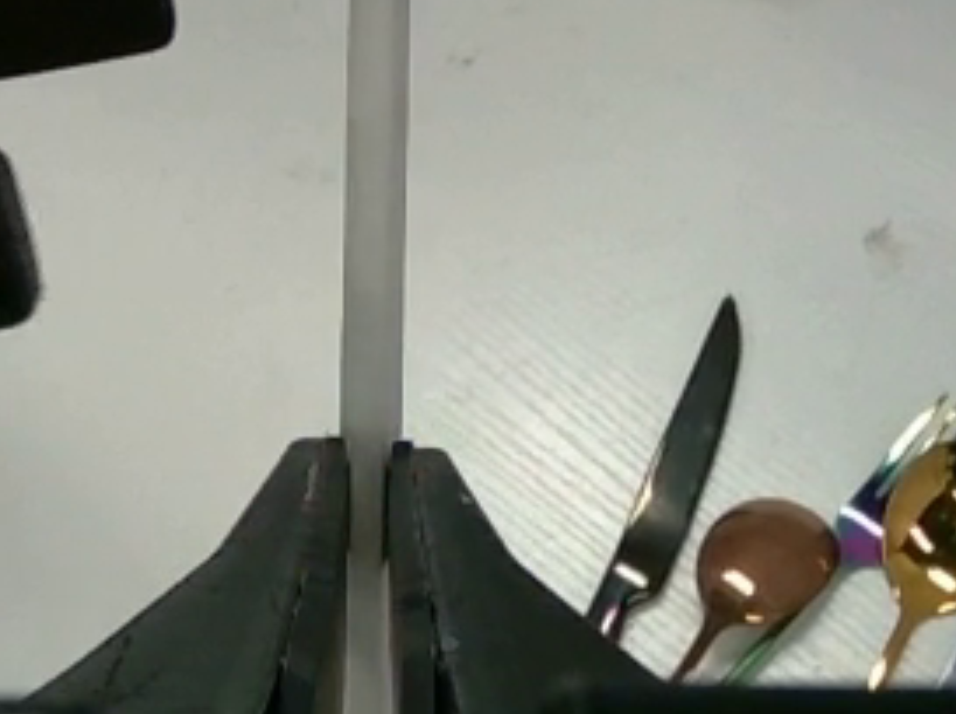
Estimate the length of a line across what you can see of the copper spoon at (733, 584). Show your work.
Real size ≈ 3.4 cm
Endpoints: (699, 550), (779, 629)
Size in the image = √((779 - 699)² + (629 - 550)²) = 112 px
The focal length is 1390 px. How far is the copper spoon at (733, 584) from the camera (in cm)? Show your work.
Distance = focal length · real size / size in the image = 1390 · 3.4 / 112 = 42.2 cm
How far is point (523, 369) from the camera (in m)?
0.505
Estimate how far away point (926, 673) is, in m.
0.413
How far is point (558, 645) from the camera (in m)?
0.088
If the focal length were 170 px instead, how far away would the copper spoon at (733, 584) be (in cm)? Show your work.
Distance = focal length · real size / size in the image = 170 · 3.4 / 112 = 5.2 cm
